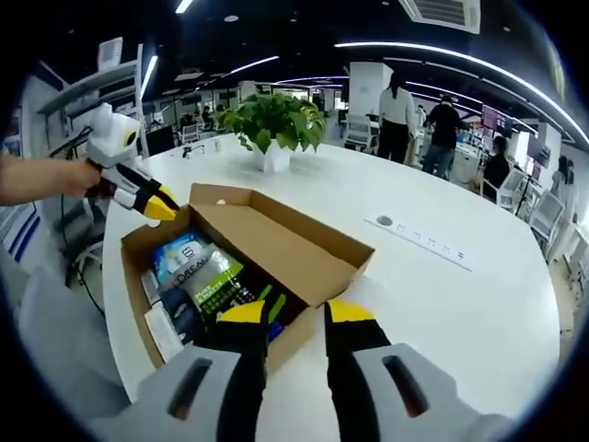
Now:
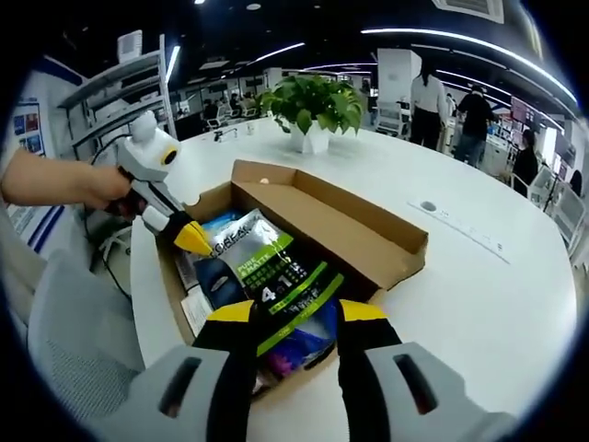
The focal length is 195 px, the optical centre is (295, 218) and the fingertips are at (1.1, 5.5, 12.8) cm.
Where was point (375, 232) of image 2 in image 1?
[325, 250]
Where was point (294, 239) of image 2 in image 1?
[243, 267]
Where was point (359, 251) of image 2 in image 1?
[298, 271]
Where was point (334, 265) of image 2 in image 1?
[278, 287]
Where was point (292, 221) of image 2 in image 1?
[242, 249]
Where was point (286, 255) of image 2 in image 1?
[237, 281]
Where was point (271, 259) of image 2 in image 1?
[223, 285]
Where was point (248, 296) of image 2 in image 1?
[204, 319]
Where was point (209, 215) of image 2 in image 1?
[170, 235]
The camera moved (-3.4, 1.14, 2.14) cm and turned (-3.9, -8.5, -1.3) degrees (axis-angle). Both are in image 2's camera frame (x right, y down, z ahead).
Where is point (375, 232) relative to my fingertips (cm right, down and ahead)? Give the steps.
Same point in image 1: (325, 250)
Lens distortion: too large to triangulate
Depth by eye ≈ 29.6 cm
Right of the camera ≈ 13.1 cm
Down from the camera ≈ 2.3 cm
From the fingertips = (right, down, depth) - fingertips = (13.1, 2.3, 29.6) - (1.1, 5.5, 12.8) = (12.0, -3.2, 16.8) cm
Would the fingertips close on that exact spot? no
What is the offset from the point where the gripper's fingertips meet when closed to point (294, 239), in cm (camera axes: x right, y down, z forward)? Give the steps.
Same point in image 1: (243, 267)
Lens distortion: too large to triangulate
Depth by eye ≈ 21.6 cm
Right of the camera = (x - centre x) * depth / focal length = (294 - 295) * 21.6 / 195 = -0.1 cm
Down from the camera = (y - centre y) * depth / focal length = (239 - 218) * 21.6 / 195 = 2.3 cm
From the fingertips = (right, down, depth) - fingertips = (-0.1, 2.3, 21.6) - (1.1, 5.5, 12.8) = (-1.2, -3.2, 8.8) cm
Would the fingertips close on that exact spot? no
